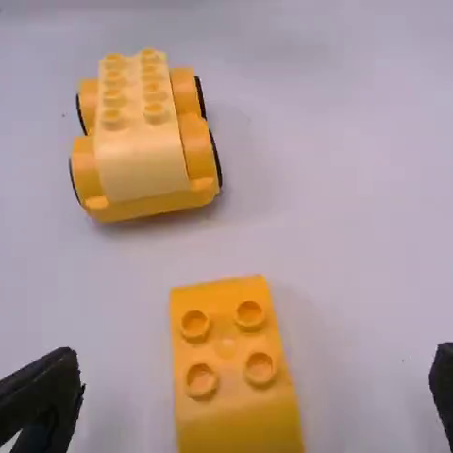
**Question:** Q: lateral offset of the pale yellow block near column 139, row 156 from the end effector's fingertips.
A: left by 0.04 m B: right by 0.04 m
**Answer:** A

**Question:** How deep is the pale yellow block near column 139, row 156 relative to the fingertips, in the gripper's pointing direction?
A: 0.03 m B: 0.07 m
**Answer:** B

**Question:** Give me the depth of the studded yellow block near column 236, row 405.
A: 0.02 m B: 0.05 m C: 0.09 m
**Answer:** C

